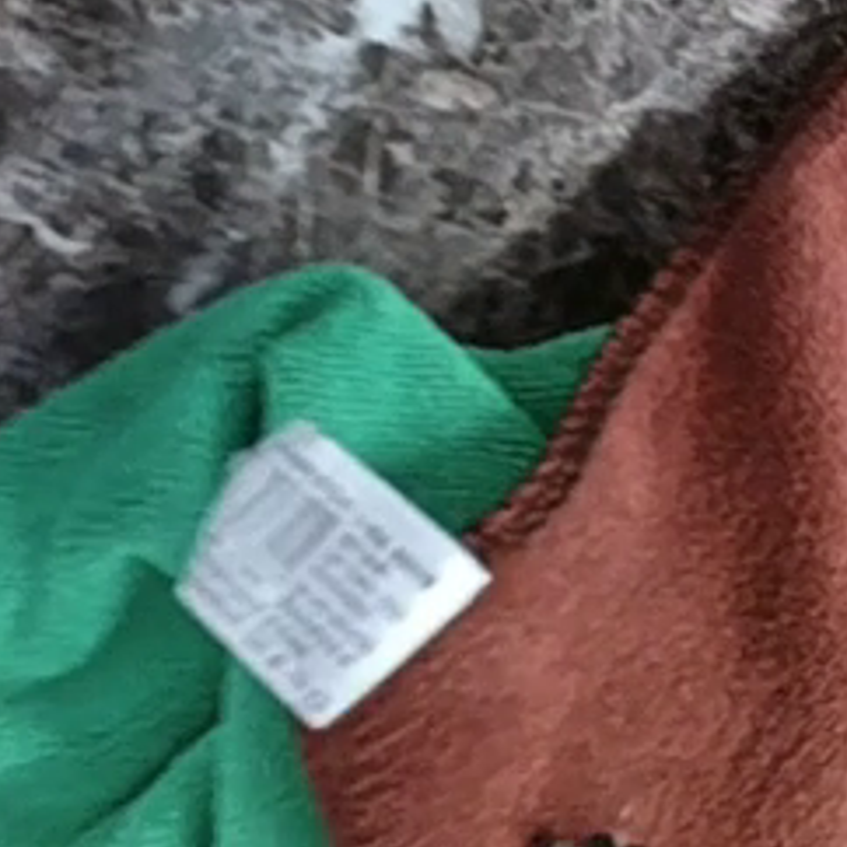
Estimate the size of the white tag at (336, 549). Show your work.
True size ~ 2.5 cm
Edge pixels: (233, 653), (396, 490)
Size in the image = sqrt((396 - 233)**2 + (653 - 490)**2) = 231 px
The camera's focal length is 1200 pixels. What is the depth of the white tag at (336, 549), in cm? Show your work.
Distance from the camera = focal length * true size / size in the image = 1200 * 2.5 / 231 = 13.0 cm
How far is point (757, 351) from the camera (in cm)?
15.8
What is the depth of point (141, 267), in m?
0.171
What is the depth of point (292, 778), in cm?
13.4
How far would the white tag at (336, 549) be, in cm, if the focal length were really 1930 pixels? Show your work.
Distance from the camera = focal length * true size / size in the image = 1930 * 2.5 / 231 = 20.9 cm
